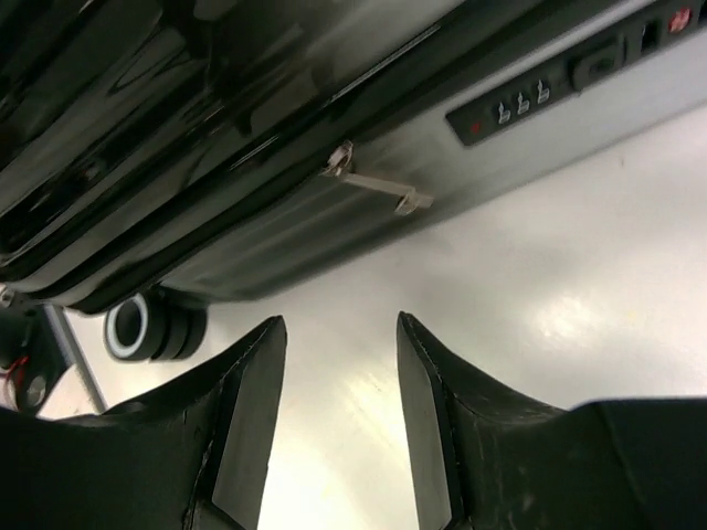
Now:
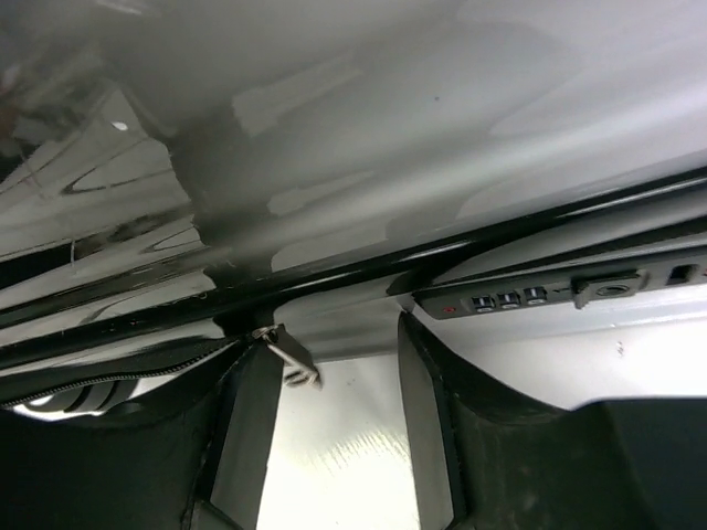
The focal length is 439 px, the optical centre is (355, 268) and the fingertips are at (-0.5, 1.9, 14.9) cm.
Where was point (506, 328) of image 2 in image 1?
[532, 153]
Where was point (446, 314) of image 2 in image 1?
[474, 134]
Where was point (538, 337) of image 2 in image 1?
[561, 165]
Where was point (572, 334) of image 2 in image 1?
[587, 160]
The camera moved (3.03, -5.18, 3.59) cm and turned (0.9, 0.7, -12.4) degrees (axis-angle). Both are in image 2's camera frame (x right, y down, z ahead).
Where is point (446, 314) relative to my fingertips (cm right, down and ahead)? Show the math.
Same point in image 1: (474, 134)
Lens distortion: small
Without the rotation = (474, 134) rotated by (-0.9, -0.7, 12.4) degrees = (493, 170)
Shift in y = 170 − 314 = -144 px
Pixels from centre = 170 − 268 = -98 px
Depth = (focal length × move down − pixels from centre × move ahead) / shift = (439 × (-5.18) − (-98) × 3.59) / (-144) = (-2274.02 − (-351.82)) / (-144) = -1922.2 / (-144) = 13.3 cm
Right of the camera = (x − centre x) × depth / focal length = (446 − 355) × 13.3 / 439 = 2.8 cm
Down from the camera = (y − centre y) × depth / focal length = (314 − 268) × 13.3 / 439 = 1.4 cm
Offset = (right, down, depth) − fingertips = (2.8, 1.4, 13.3) − (-0.5, 1.9, 14.9) = (3.3, -0.5, -1.6) cm
Between the fingers? maybe
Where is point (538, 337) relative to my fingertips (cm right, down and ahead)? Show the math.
Same point in image 1: (561, 165)
Lens distortion: small
Without the rotation = (561, 165) rotated by (-0.9, -0.7, 12.4) degrees = (570, 218)
Shift in y = 218 − 337 = -119 px
Pixels from centre = 218 − 268 = -50 px
Depth = (focal length × move down − pixels from centre × move ahead) / shift = (439 × (-5.18) − (-50) × 3.59) / (-119) = (-2274.02 − (-179.5)) / (-119) = -2094.52 / (-119) = 17.6 cm
Right of the camera = (x − centre x) × depth / focal length = (538 − 355) × 17.6 / 439 = 7.3 cm
Down from the camera = (y − centre y) × depth / focal length = (337 − 268) × 17.6 / 439 = 2.8 cm
Offset = (right, down, depth) − fingertips = (7.3, 2.8, 17.6) − (-0.5, 1.9, 14.9) = (7.8, 0.9, 2.7) cm
Between the fingers? no
